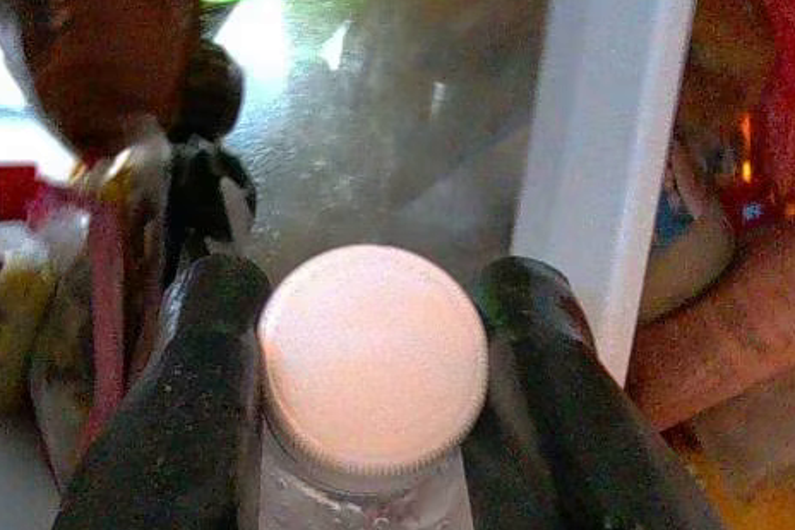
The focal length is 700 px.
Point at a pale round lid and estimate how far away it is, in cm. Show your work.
Position in the image: (370, 337)
Endpoints: (363, 246), (387, 473)
Span in pixels = √((387 - 363)² + (473 - 246)²) = 228 px
Physical span ≈ 2.8 cm
Distance = focal length × physical span / span in pixels = 700 × 2.8 / 228 = 8.6 cm
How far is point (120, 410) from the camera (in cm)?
6.9
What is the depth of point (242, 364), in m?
0.074
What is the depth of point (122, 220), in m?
0.417
